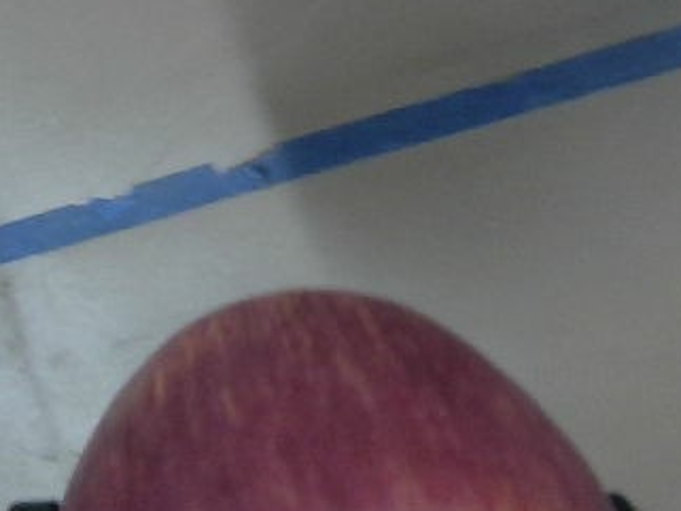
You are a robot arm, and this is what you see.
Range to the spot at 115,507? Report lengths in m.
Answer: 0.134 m
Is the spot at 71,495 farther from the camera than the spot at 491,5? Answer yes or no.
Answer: no
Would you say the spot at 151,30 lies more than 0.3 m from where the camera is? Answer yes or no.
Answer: no
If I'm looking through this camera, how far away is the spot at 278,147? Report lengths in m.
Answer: 0.237 m
